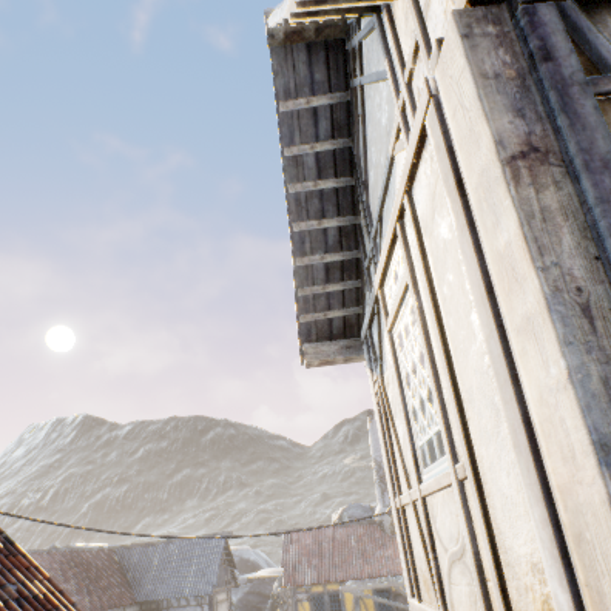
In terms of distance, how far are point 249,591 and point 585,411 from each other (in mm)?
40367

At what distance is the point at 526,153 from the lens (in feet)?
7.18

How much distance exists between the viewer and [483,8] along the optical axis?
2587 mm

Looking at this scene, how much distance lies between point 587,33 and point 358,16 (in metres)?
2.68

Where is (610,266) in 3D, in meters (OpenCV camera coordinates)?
(1.11, -0.12, 1.91)

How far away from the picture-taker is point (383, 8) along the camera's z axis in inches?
162

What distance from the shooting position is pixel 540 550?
1923mm

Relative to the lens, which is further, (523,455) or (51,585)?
(51,585)

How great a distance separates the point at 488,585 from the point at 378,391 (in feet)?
8.63

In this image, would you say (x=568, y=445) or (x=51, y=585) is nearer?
(x=568, y=445)

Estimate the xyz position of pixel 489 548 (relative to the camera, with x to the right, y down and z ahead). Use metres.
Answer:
(0.95, 1.27, 2.45)

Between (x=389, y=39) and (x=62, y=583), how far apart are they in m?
25.4

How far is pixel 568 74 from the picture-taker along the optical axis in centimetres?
228

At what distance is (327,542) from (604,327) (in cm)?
2758

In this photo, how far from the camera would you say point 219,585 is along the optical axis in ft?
84.5

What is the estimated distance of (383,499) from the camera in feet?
88.5

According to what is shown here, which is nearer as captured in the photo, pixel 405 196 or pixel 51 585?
pixel 405 196

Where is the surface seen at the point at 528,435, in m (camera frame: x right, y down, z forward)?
(0.90, 0.54, 1.99)

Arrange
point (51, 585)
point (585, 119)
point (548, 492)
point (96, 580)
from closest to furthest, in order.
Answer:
point (548, 492)
point (585, 119)
point (51, 585)
point (96, 580)

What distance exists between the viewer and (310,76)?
19.0 feet

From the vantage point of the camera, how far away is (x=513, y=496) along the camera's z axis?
2.24 m

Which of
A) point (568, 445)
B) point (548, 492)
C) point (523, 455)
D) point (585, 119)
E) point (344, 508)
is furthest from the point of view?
point (344, 508)

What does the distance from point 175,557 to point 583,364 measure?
29.7 metres
